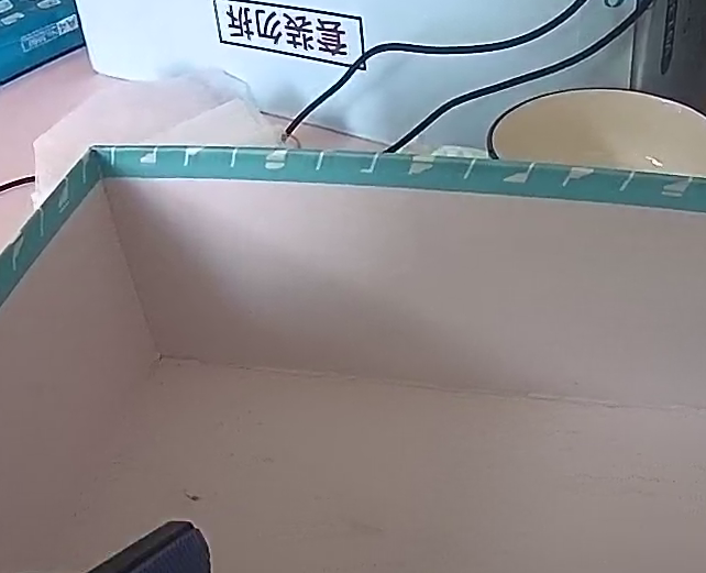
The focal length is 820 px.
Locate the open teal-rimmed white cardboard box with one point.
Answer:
[475,217]

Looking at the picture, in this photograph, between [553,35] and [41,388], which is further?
[553,35]

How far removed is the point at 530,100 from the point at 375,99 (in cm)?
12.8

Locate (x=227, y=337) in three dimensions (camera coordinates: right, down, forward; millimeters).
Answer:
(-54, 21, 352)

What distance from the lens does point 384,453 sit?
31.7cm

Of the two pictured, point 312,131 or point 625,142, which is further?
point 312,131

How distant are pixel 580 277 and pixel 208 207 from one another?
0.455 feet

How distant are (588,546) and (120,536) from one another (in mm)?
176

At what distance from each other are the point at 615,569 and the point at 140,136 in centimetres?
36.8

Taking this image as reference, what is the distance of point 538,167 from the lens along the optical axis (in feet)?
0.852

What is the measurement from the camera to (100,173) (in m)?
0.310

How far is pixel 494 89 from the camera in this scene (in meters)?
0.395

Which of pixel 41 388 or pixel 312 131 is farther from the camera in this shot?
pixel 312 131

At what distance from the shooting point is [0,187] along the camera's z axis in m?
0.518

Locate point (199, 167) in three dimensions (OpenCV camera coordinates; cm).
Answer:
(-5.6, -4.3, 29.6)

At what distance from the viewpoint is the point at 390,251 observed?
29.7cm

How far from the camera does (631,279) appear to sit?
0.904 ft

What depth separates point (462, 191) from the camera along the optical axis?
0.895ft
